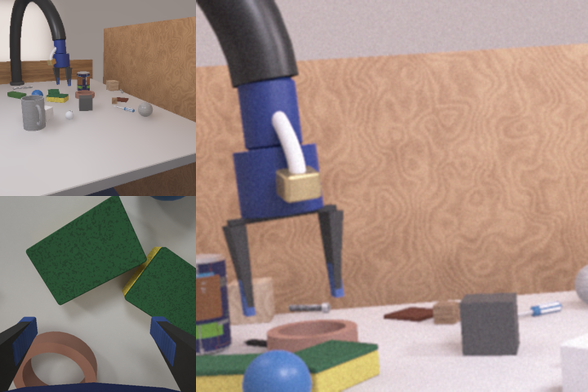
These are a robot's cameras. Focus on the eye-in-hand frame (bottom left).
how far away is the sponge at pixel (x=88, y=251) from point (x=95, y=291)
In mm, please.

~54 millimetres

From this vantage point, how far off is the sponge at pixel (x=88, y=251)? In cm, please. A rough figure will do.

14 centimetres or so.

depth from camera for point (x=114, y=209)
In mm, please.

It's about 129 millimetres away.

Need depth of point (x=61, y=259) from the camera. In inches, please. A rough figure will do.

Estimated at 6 inches.

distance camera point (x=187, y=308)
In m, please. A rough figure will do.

Depth: 0.15 metres.

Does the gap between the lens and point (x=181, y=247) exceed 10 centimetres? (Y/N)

Y

